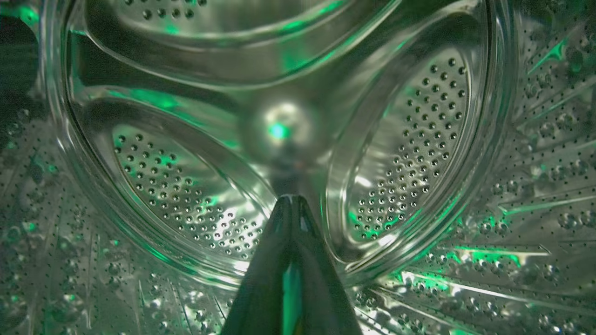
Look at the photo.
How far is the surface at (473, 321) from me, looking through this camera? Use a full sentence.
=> Along the camera's viewing axis, the surface at (473, 321) is 21.4 cm out.
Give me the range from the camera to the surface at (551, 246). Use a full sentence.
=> Relative to the camera, the surface at (551, 246) sits at a depth of 18.5 cm.
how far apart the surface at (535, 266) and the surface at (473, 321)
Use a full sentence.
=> The segment joining the surface at (535, 266) and the surface at (473, 321) has a length of 7.7 cm.
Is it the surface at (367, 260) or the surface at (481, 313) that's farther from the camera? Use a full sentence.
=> Looking at the surface at (367, 260) and the surface at (481, 313), the one further back is the surface at (367, 260).
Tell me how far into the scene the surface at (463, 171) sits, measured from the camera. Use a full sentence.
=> The camera is separated from the surface at (463, 171) by 25.7 cm.
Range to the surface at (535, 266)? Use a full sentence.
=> From the viewpoint of this photo, the surface at (535, 266) is 19.0 cm away.
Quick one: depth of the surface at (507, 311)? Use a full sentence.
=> The surface at (507, 311) is at a depth of 19.7 cm.
